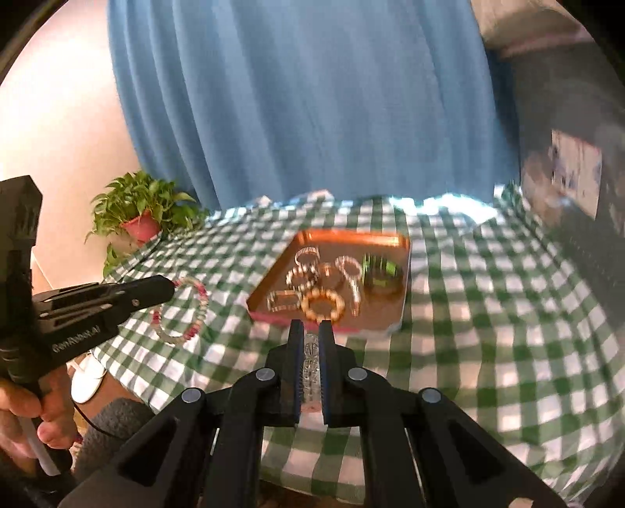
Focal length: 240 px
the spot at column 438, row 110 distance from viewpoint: 15.8 in
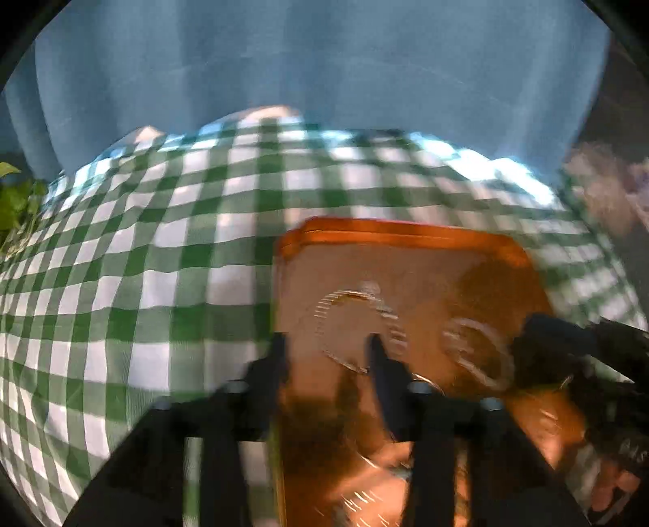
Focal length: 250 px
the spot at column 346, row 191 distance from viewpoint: 9.1 in
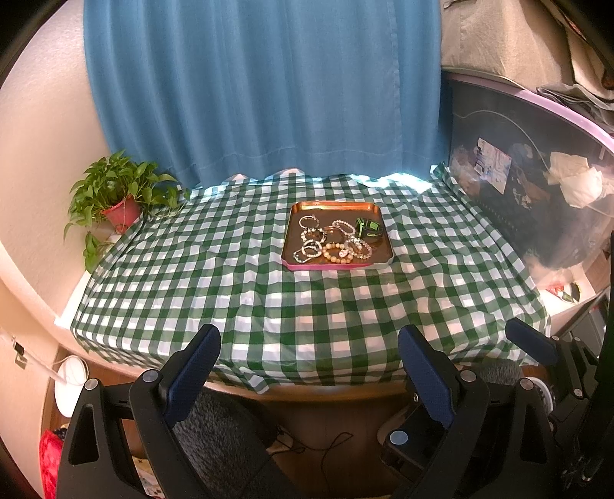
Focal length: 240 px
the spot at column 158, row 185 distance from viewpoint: 28.6 in
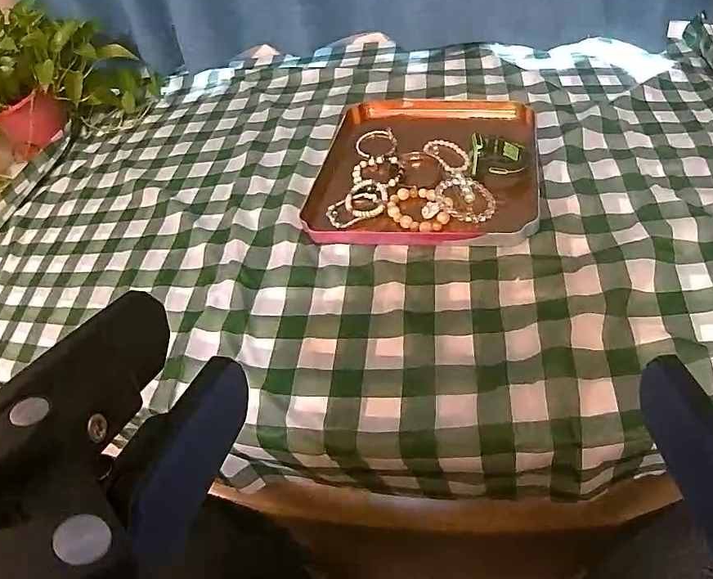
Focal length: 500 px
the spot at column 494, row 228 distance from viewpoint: 19.2 in
